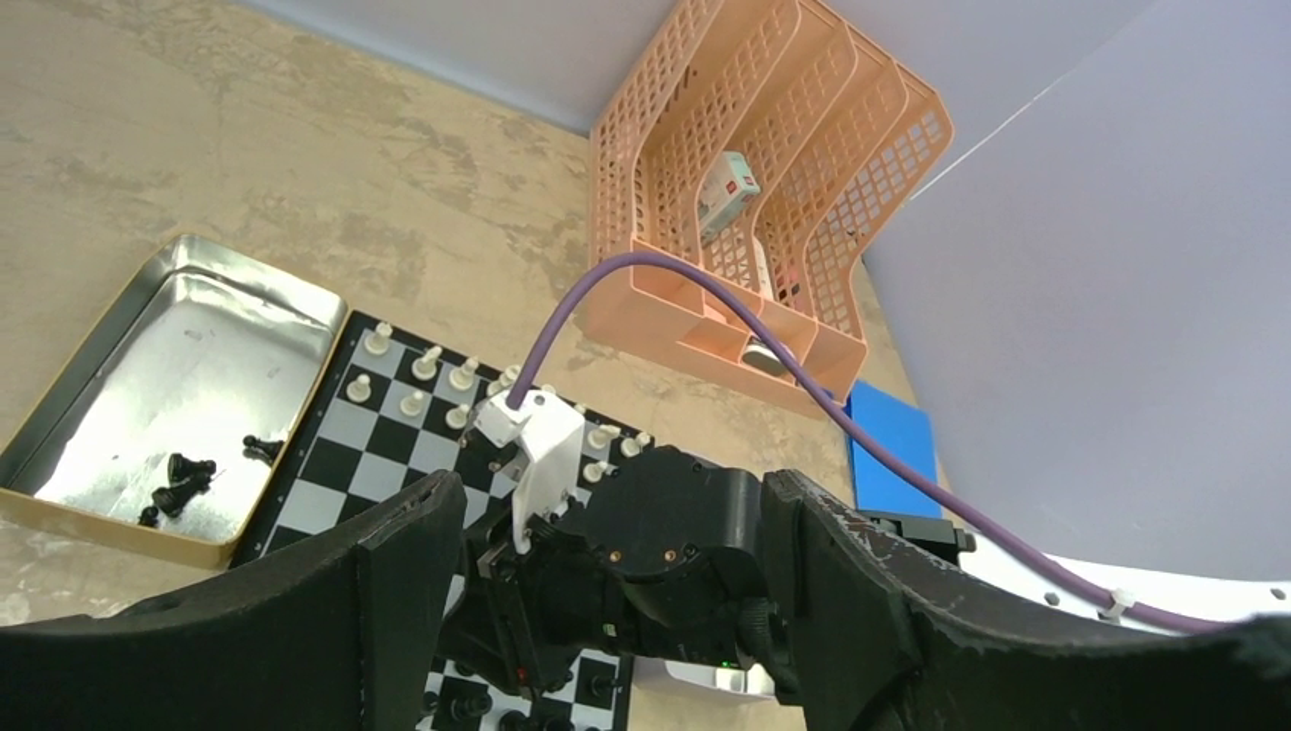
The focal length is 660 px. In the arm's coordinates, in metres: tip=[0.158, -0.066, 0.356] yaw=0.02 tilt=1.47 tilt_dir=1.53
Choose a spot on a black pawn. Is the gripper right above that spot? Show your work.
Black pawn: at (181, 468)
Where the gripper would land: (319, 700)
Gap right in the image ≈ -0.114 m
Gap up in the image ≈ 0.116 m
Image right, in the arm's axes = (cos(yaw), sin(yaw)) = (cos(0.02), sin(0.02)) = (1.000, 0.020)
Image up, in the arm's axes = (-sin(yaw), cos(yaw)) = (-0.020, 1.000)
Move = gap right * image right + gap up * image up = -0.114 * (1.000, 0.020) + 0.116 * (-0.020, 1.000) = (-0.116, 0.114) m
New position = tip + move = (0.158, -0.066) + (-0.116, 0.114) = (0.042, 0.048) m
Distance to move = sqrt((-0.116)^2 + 0.114^2) = 0.163 m
Lined up (within 0.02 m)? 0.163 >= 0.02, so no
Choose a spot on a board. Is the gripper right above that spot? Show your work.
Board: at (361, 448)
Where the gripper would land: (319, 700)
Gap right in the image ≈ -0.019 m (measured parallel to the ground, though from here the point appears right of the landing spot)
Gap up in the image ≈ 0.156 m
Image right, in the arm's axes = (cos(yaw), sin(yaw)) = (cos(0.02), sin(0.02)) = (1.000, 0.020)
Image up, in the arm's axes = (-sin(yaw), cos(yaw)) = (-0.020, 1.000)
Move = gap right * image right + gap up * image up = -0.019 * (1.000, 0.020) + 0.156 * (-0.020, 1.000) = (-0.022, 0.156) m
New position = tip + move = (0.158, -0.066) + (-0.022, 0.156) = (0.136, 0.090) m
Distance to move = sqrt((-0.022)^2 + 0.156^2) = 0.158 m
Lined up (within 0.02 m)? 0.158 >= 0.02, so no
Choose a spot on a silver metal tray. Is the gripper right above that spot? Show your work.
Silver metal tray: at (195, 366)
Where the gripper would land: (319, 700)
Gap right in the image ≈ -0.132 m
Gap up in the image ≈ 0.190 m
Image right, in the arm's axes = (cos(yaw), sin(yaw)) = (cos(0.02), sin(0.02)) = (1.000, 0.020)
Image up, in the arm's axes = (-sin(yaw), cos(yaw)) = (-0.020, 1.000)
Move = gap right * image right + gap up * image up = -0.132 * (1.000, 0.020) + 0.190 * (-0.020, 1.000) = (-0.136, 0.187) m
New position = tip + move = (0.158, -0.066) + (-0.136, 0.187) = (0.022, 0.121) m
Distance to move = sqrt((-0.136)^2 + 0.187^2) = 0.231 m
Lined up (within 0.02 m)? 0.231 >= 0.02, so no
